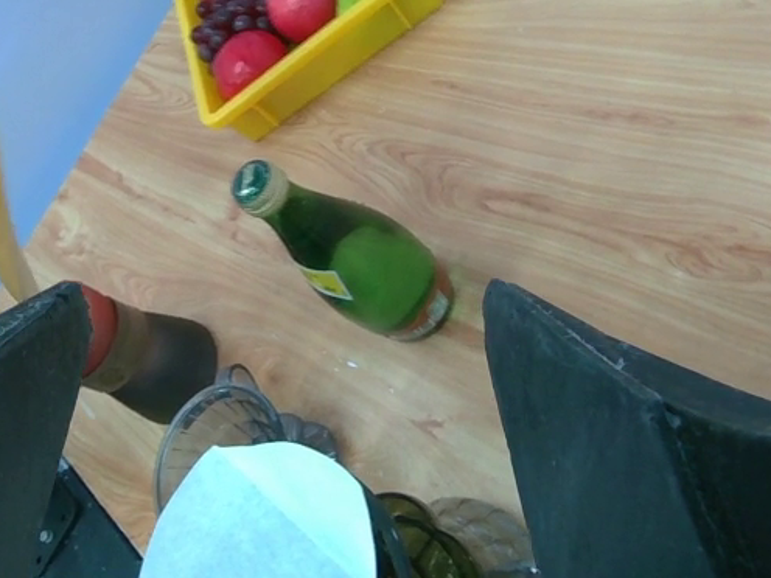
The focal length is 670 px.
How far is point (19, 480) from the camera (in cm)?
11.2
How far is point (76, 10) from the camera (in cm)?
84.8
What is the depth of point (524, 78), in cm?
49.5
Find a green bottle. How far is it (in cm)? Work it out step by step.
Pixel: (373, 274)
Edge pixels: (311, 284), (370, 208)
Span in the image = √((370 - 311)² + (284 - 208)²) = 96 px
Real span ≈ 5.6 cm
Distance from the camera = focal length · real span / span in the image = 670 · 5.6 / 96 = 39.1 cm
